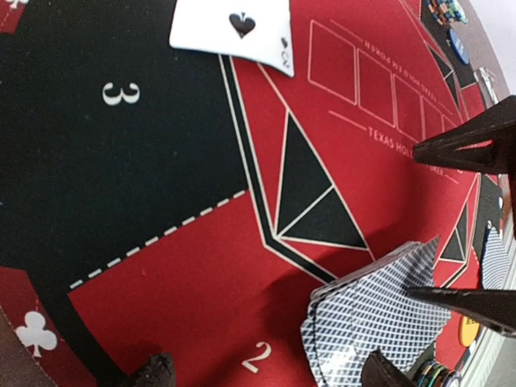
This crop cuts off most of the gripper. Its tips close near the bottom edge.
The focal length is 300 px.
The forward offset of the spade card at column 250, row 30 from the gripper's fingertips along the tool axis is 7.6 cm.
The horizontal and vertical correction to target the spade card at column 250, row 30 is 0.9 cm left and 11.6 cm up.
